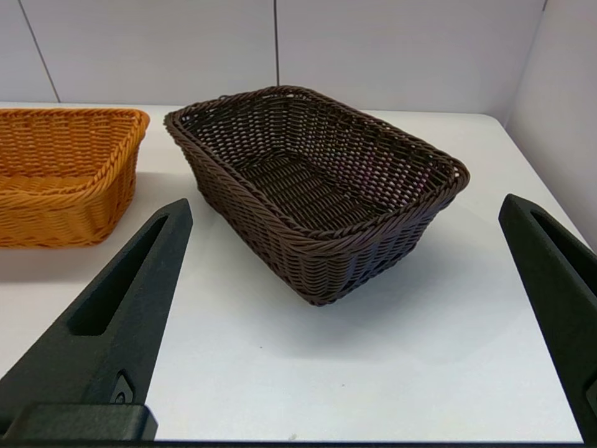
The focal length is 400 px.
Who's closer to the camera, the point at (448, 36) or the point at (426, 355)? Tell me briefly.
Looks like the point at (426, 355).
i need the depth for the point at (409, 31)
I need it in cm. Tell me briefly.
I'd estimate 57.3 centimetres.
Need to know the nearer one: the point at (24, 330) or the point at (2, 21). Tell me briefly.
The nearer one is the point at (24, 330).
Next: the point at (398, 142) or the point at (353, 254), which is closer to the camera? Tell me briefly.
That's the point at (353, 254).
